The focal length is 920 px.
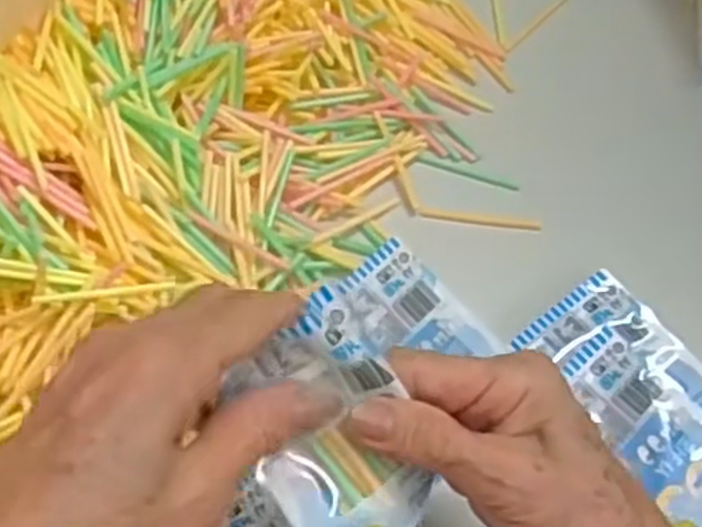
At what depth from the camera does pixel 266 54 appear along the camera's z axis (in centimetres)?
51.6

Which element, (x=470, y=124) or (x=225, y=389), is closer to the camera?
(x=225, y=389)

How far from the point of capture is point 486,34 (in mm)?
553

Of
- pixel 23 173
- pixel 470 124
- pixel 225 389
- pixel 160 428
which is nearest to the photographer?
pixel 160 428

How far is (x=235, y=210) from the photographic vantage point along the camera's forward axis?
48.0cm

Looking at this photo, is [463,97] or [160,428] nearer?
[160,428]

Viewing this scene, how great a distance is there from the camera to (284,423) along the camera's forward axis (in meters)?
0.292

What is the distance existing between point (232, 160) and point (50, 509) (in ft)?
0.916

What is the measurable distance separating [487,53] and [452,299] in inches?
6.90

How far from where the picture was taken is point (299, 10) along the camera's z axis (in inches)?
21.03

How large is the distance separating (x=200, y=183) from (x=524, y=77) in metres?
0.198

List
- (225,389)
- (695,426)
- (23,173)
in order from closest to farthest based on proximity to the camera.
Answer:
1. (225,389)
2. (695,426)
3. (23,173)

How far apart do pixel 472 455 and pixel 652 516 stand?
66 mm

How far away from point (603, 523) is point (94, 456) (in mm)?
159

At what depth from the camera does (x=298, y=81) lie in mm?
519

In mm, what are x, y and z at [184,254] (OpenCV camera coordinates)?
(-81, -5, 472)

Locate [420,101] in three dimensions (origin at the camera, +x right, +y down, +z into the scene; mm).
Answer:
(41, -93, 527)

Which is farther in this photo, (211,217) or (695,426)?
(211,217)

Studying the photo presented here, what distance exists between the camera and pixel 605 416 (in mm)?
407

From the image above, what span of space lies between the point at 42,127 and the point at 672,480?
0.345m

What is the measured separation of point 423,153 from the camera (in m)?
0.512

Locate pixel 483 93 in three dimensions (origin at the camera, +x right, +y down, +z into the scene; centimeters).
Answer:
(7.7, -9.9, 53.0)

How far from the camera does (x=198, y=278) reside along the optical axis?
1.537 feet
